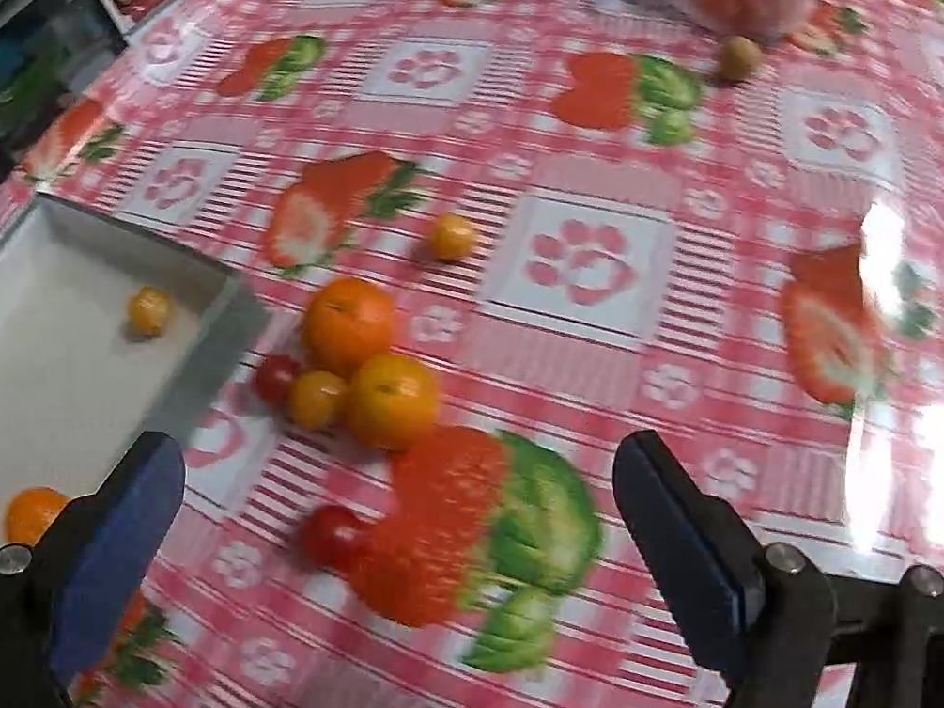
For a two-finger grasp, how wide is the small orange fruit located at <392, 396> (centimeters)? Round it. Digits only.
3
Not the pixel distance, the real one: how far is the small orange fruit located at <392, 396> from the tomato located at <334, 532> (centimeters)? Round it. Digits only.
5
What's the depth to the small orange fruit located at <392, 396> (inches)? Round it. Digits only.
7
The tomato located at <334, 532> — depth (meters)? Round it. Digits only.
0.18
